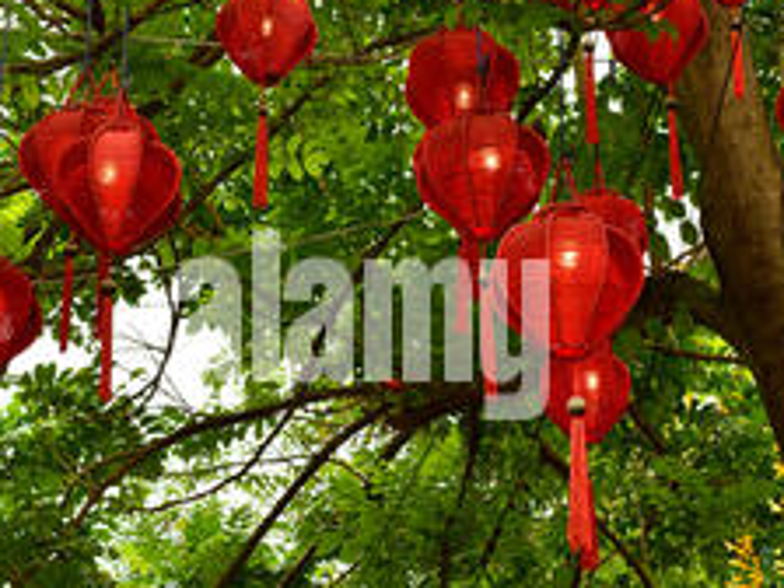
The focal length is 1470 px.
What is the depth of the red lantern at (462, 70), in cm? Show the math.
Endpoints: (406, 76), (520, 76)
Real span ≈ 28.6 cm
Span in pixels = 520 − 406 = 114 px
Depth = focal length × real span / span in pixels = 1470 × 28.6 / 114 = 368.8 cm
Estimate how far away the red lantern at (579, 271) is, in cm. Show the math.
Endpoints: (570, 202), (570, 358)
Real span ≈ 31.0 cm
Span in pixels = 358 − 202 = 156 px
Depth = focal length × real span / span in pixels = 1470 × 31.0 / 156 = 292.1 cm
